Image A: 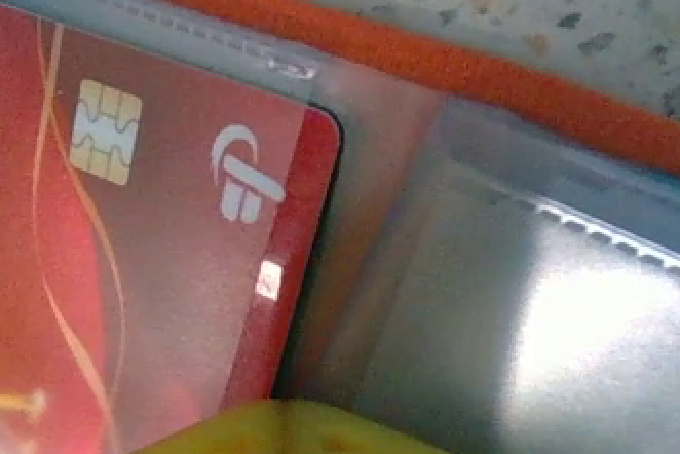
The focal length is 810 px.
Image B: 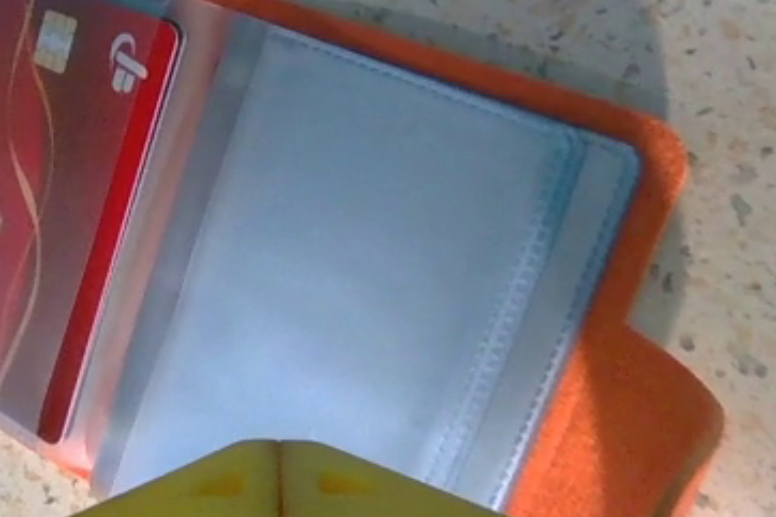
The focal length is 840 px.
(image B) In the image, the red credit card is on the left.
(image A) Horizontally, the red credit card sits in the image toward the left.
